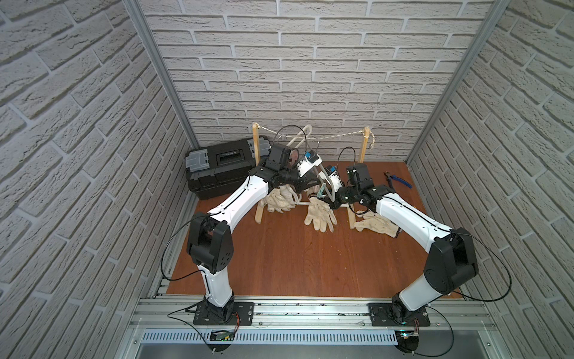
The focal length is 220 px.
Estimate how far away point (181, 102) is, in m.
0.991
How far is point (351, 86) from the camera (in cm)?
93.7
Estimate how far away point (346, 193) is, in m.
0.729
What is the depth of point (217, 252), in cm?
47.5
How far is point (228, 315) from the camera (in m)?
0.671
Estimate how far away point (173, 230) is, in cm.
99.2
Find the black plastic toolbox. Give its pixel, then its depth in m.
(217, 172), 0.950 m
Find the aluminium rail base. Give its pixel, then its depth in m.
(314, 327), 0.748 m
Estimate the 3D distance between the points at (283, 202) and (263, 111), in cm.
45.5
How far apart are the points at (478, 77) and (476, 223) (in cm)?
54.0
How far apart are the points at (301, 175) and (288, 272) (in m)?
0.398
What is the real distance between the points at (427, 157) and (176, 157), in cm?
123.4
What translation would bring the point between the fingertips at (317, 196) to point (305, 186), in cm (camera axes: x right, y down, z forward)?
-5.1, -4.2, -8.5
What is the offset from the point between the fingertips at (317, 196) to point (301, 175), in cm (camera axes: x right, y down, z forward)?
-6.7, -8.0, -11.0
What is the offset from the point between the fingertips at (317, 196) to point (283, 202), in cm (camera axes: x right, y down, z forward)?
-13.7, 2.7, 7.0
